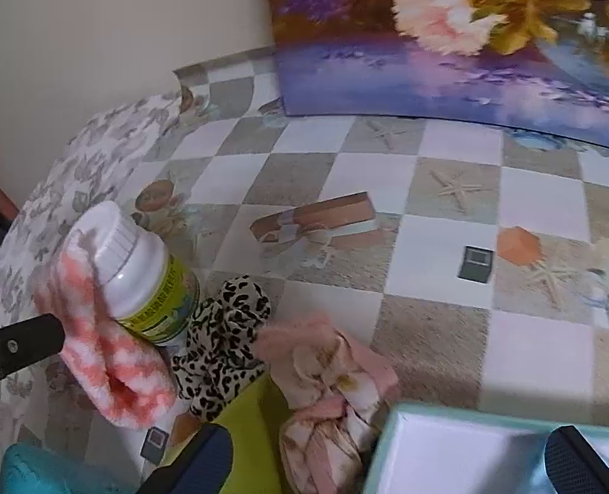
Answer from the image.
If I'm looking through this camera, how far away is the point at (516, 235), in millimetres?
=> 219 mm.
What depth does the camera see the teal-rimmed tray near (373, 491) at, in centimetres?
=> 14.3 cm.
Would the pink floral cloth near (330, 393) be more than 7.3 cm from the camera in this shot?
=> Yes.
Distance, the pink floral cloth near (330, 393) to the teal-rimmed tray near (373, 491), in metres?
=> 0.053 m.
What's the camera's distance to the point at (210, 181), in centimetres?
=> 34.3 cm.
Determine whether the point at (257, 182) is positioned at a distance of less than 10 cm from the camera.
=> No.
